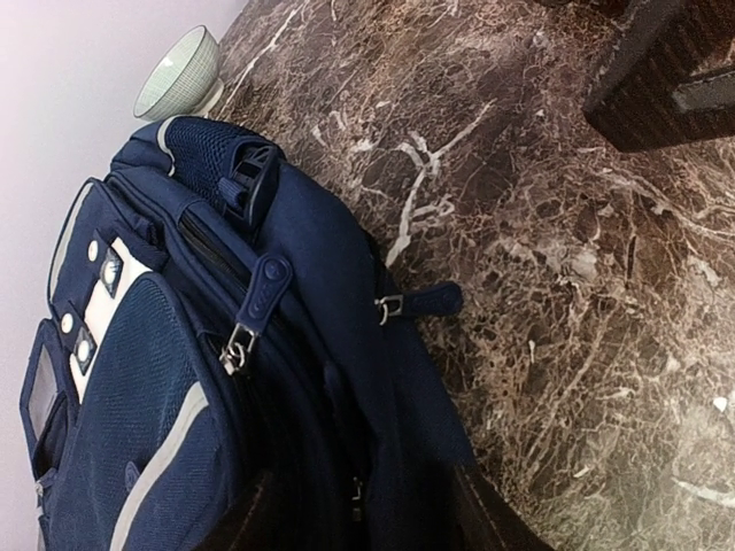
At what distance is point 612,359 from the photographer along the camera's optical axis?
0.119 meters

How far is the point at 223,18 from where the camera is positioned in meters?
0.441

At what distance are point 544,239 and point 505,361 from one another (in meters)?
0.051

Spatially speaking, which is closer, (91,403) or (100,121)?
(91,403)

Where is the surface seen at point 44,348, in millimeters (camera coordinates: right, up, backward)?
(-285, -65, -275)

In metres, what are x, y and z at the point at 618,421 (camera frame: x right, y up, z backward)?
(0.092, -0.051, -0.111)

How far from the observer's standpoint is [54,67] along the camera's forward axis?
30.8 cm

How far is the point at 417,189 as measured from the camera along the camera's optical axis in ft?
0.618

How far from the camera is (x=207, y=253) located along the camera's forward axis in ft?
0.524

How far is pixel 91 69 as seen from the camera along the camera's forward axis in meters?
0.343

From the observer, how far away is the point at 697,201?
113 mm

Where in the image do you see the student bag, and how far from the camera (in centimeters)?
(299, 344), 11.9 centimeters

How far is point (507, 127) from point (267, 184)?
0.376ft

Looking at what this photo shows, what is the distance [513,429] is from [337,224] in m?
0.100

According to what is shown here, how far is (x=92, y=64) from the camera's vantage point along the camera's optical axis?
34.2cm

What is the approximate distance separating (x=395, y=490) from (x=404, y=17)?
0.927 ft

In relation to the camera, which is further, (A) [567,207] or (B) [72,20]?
(B) [72,20]

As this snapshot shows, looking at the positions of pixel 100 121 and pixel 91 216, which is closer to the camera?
pixel 91 216
